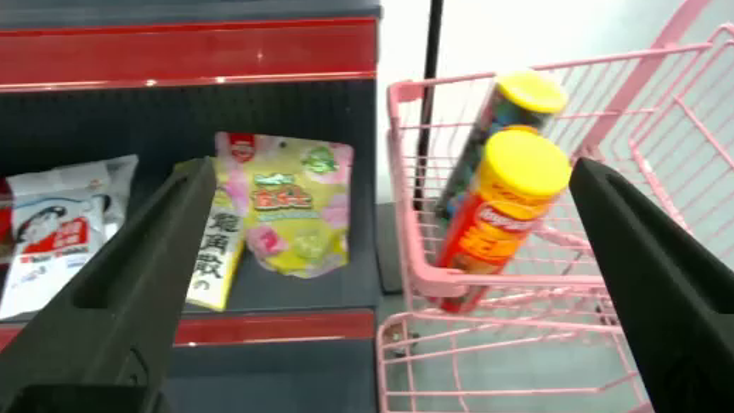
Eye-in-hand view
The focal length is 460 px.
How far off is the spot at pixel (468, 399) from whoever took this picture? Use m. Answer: 1.020 m
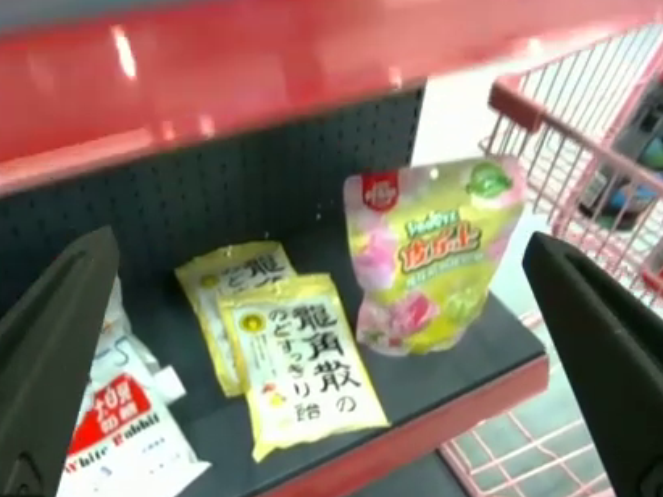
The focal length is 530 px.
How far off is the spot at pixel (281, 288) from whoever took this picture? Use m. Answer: 0.595 m
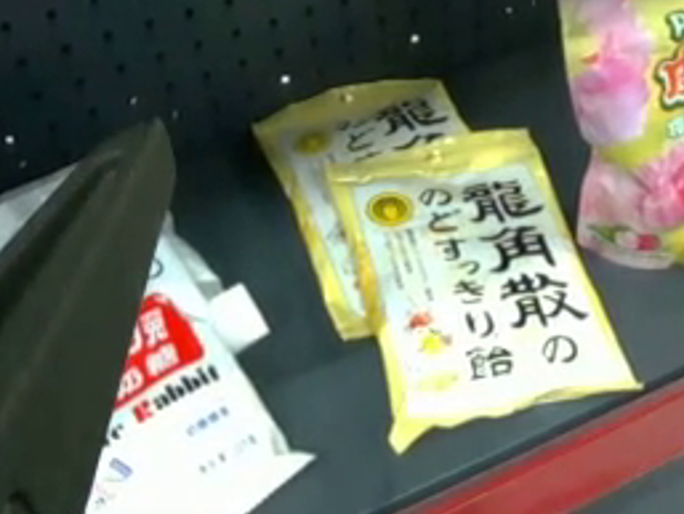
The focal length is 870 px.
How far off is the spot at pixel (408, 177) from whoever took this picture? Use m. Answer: 0.529 m
